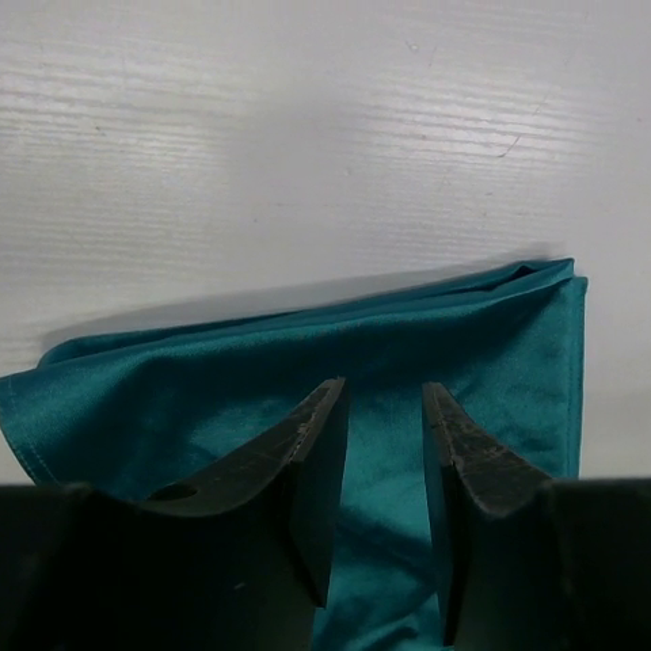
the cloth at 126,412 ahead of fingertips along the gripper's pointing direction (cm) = 2.7
